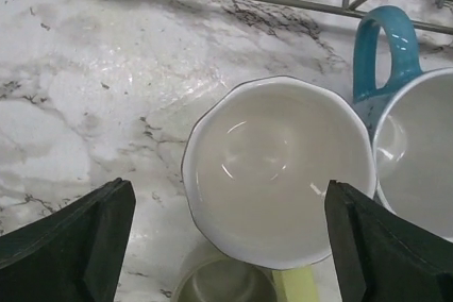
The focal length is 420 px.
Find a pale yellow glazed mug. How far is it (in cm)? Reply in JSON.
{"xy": [263, 154], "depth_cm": 28.9}
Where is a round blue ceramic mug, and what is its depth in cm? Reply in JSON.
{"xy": [450, 134], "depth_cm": 24.5}
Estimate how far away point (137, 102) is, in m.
0.28
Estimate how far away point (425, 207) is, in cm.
23.6
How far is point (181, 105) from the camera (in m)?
0.28
